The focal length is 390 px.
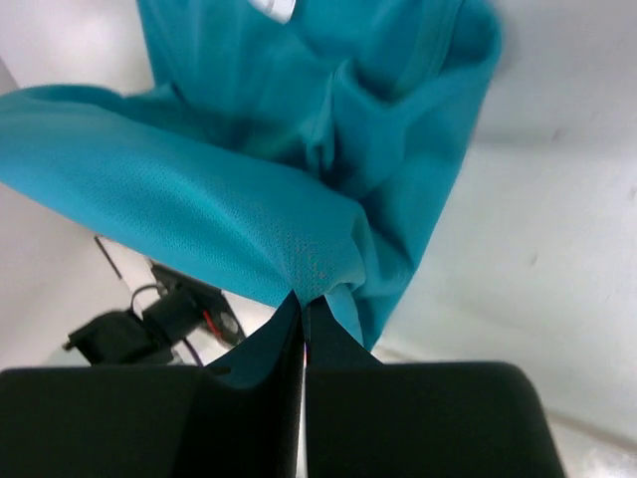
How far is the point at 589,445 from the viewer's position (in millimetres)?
217

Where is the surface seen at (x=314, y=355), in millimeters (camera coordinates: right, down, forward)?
(-1, 24, 82)

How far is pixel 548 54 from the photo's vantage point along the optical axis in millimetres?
133

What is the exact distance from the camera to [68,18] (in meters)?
0.333

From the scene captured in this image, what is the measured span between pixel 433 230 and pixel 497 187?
4.3cm

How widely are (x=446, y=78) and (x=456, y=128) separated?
0.89 inches

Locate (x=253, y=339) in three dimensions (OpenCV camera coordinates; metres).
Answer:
(-0.016, 0.023, 0.094)

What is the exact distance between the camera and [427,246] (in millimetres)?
216

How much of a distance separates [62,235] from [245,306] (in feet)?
1.481

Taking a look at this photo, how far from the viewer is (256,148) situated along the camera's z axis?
9.67 inches

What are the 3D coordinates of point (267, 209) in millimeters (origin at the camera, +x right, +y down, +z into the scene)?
(-20, -13, 150)

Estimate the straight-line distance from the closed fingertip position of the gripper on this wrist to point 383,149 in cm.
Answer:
7.8

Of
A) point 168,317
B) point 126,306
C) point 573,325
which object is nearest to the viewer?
point 573,325

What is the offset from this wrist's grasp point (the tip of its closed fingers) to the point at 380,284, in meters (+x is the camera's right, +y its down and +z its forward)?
(0.036, 0.002, 0.054)

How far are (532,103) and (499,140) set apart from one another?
0.019 meters

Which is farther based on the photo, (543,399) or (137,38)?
(137,38)

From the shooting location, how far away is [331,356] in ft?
0.268

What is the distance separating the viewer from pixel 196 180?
158mm

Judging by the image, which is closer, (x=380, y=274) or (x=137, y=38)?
(x=380, y=274)

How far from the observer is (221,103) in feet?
0.821

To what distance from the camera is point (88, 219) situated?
170 millimetres

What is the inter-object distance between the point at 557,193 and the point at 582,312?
61 mm

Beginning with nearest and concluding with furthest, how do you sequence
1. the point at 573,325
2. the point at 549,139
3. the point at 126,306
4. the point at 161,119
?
the point at 549,139 → the point at 573,325 → the point at 161,119 → the point at 126,306

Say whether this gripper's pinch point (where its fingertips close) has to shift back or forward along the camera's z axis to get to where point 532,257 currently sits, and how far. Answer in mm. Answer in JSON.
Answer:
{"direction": "forward", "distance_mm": 29}

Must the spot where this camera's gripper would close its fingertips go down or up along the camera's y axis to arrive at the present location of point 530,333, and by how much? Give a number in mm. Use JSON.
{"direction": "down", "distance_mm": 28}

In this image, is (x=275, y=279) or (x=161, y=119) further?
(x=161, y=119)

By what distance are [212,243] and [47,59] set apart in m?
0.405
